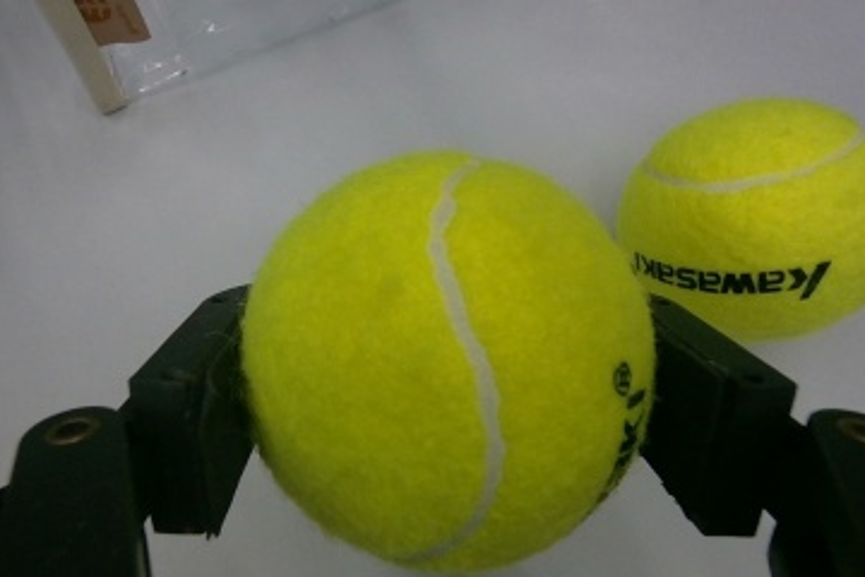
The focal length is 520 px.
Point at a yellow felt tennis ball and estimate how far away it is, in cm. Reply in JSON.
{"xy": [450, 330], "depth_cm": 6.2}
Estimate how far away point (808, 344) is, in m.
0.166
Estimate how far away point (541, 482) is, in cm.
6.3
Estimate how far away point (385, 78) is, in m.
0.205
